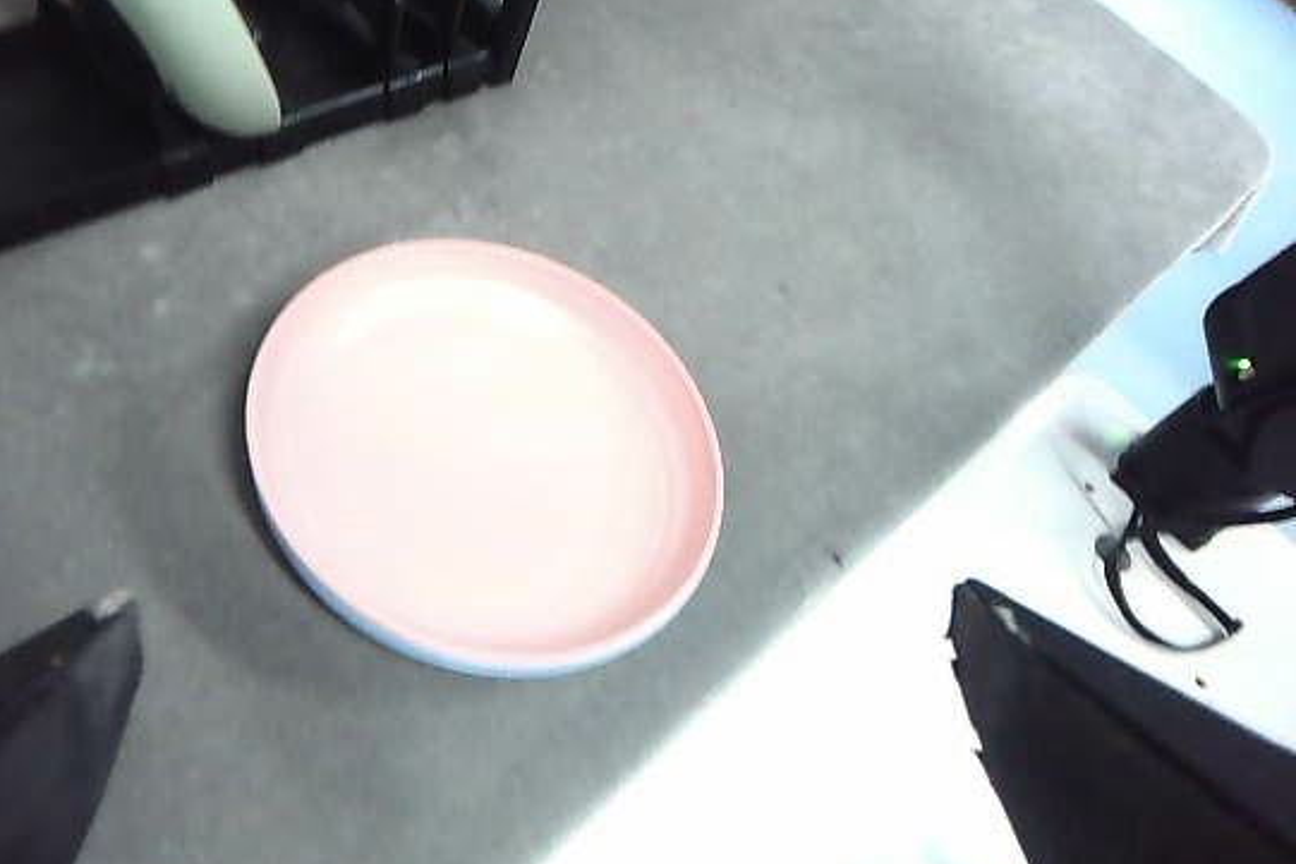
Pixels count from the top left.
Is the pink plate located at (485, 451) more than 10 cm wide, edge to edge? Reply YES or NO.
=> YES
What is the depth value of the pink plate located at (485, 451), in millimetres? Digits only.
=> 474
